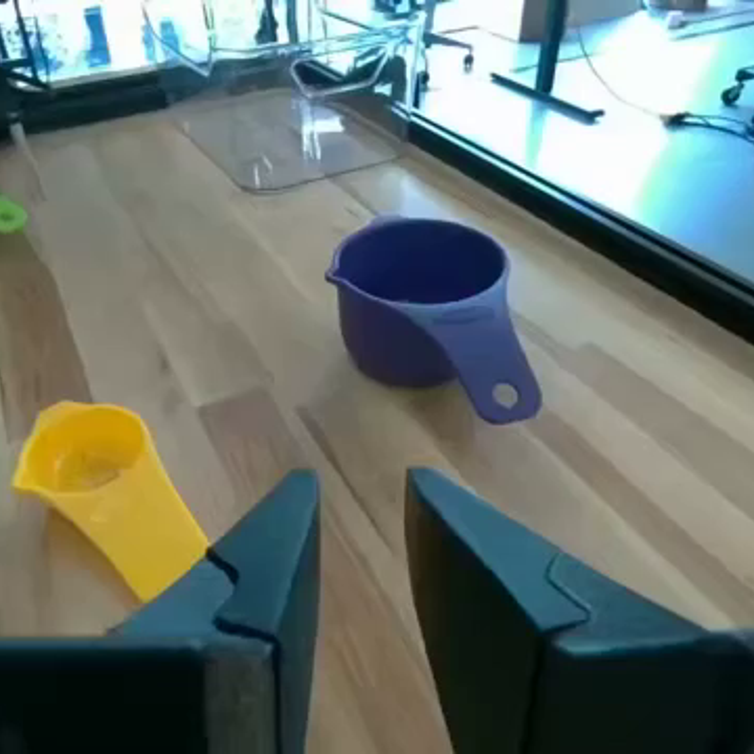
**Asked which side of the purple cup at 419,273 the yellow cup at 89,463 is on, which answer would be the truth, left or right?
Options: right | left**
left

**From the camera's angle, does the yellow cup at 89,463 head right if it's pushed at the purple cup at 419,273?
Options: yes | no**
yes

